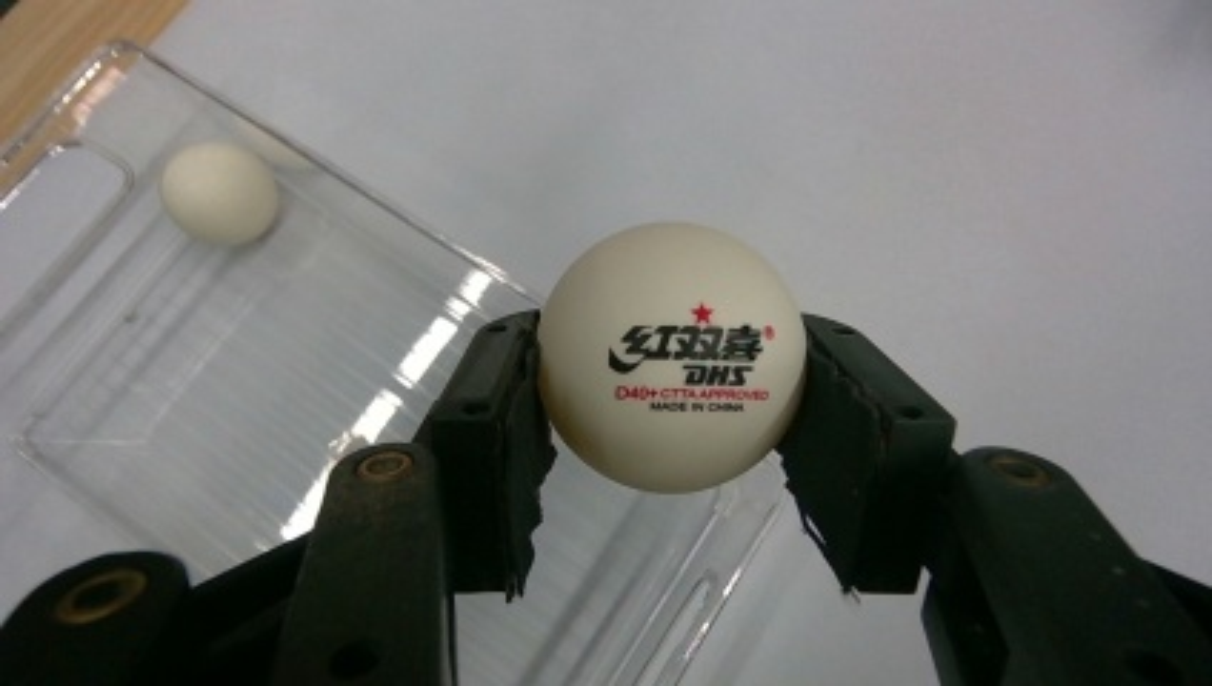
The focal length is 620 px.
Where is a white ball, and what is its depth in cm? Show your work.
Location: (215, 181)
Endpoints: (220, 144), (220, 241)
Size in pixels = 241 − 144 = 97 px
True size ≈ 3.6 cm
Distance from the camera = focal length × true size / size in pixels = 620 × 3.6 / 97 = 23.0 cm
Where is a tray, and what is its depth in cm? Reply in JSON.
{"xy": [207, 364], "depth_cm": 25.5}
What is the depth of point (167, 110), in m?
0.28
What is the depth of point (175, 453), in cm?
24.8
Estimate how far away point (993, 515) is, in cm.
6.2
